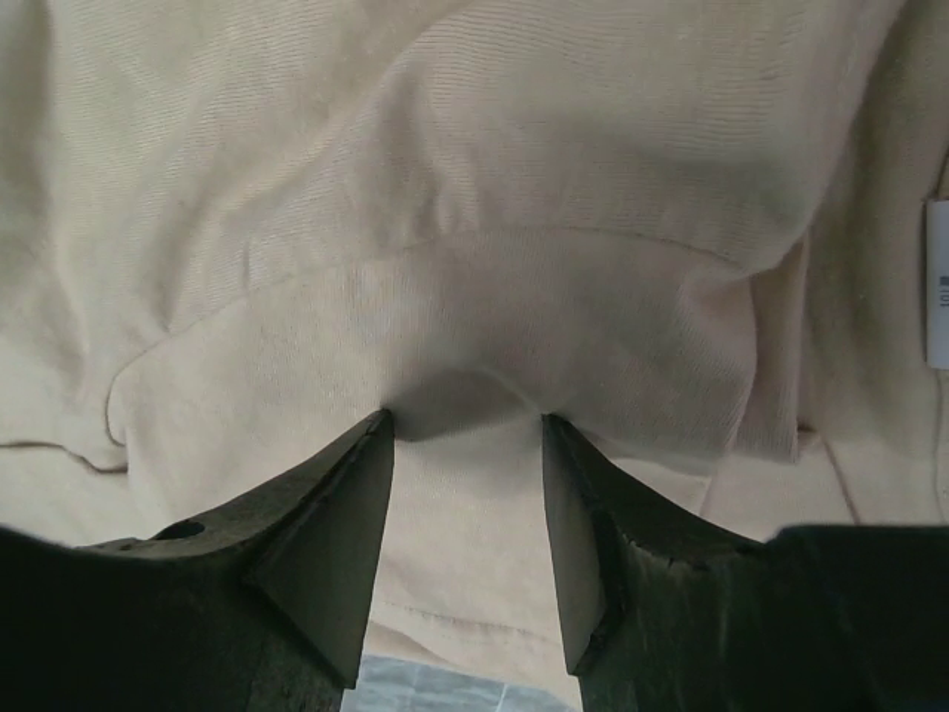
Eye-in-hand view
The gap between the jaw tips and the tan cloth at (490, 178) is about 6 centimeters.
